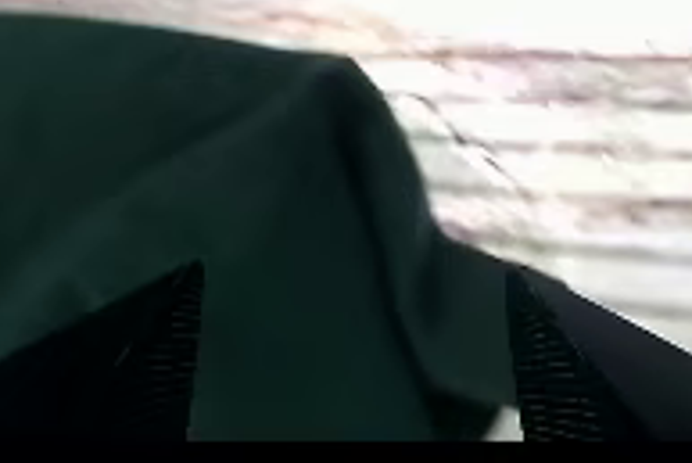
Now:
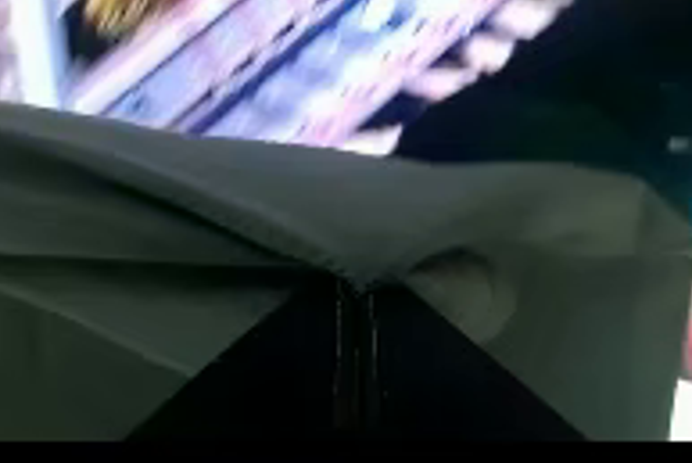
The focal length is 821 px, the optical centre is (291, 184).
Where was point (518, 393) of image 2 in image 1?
on the gripper
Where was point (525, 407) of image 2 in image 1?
on the gripper
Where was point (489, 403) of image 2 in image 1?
on the gripper
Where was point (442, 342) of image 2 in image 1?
on the gripper
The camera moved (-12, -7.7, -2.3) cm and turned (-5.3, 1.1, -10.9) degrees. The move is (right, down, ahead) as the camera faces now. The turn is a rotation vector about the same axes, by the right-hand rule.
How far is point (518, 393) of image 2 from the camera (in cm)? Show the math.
Same point in image 1: it moves with the camera, so can't triangulate
Depth by eye ≈ 11.3 cm
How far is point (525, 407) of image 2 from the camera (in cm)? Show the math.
Same point in image 1: it moves with the camera, so can't triangulate
Depth by eye ≈ 10.9 cm
